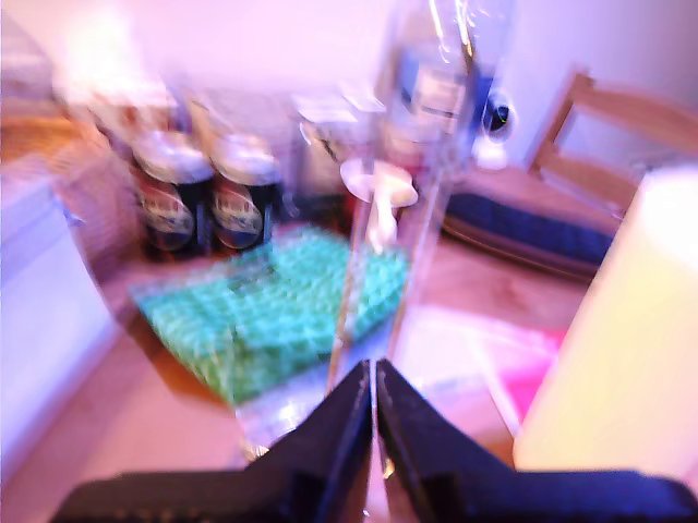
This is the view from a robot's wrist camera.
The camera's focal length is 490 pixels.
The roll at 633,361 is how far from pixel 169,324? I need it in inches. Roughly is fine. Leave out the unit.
12
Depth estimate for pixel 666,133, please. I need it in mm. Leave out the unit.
825
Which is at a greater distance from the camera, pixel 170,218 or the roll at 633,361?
pixel 170,218
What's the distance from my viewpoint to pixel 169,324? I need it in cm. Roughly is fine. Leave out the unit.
38
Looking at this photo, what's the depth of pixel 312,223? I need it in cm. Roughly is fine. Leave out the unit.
60
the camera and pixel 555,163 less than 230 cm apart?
yes
